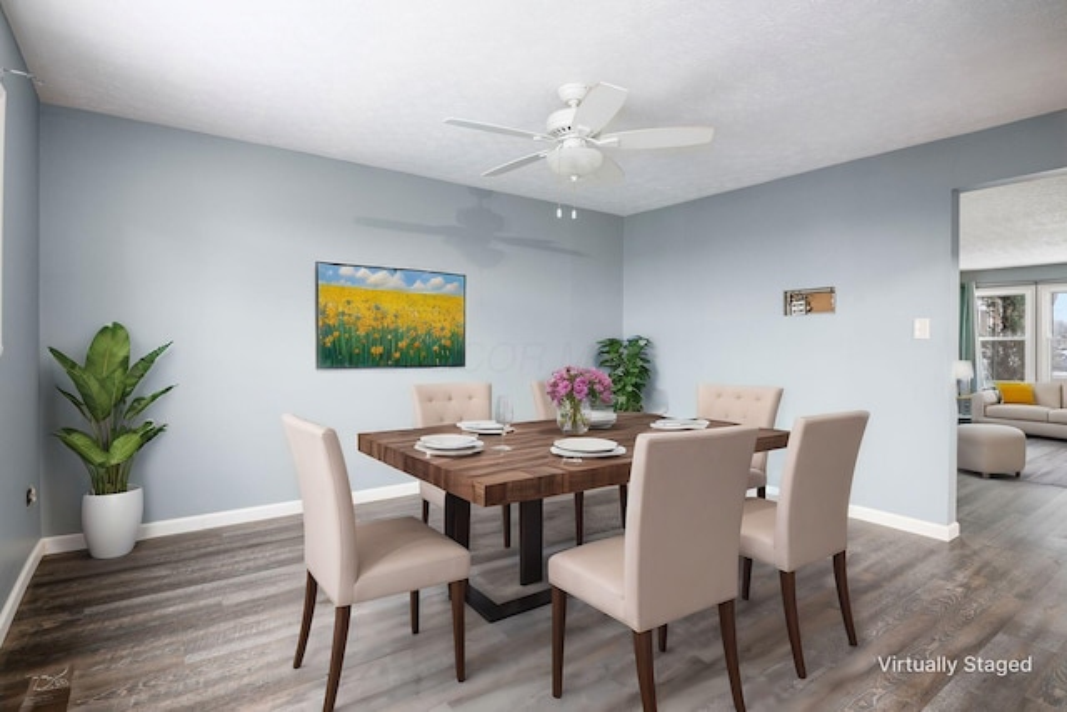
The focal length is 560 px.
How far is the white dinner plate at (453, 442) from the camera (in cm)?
219.9
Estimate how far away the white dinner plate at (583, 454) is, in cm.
207.0
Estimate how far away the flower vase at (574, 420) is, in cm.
261.9
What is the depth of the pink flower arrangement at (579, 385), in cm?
255.1
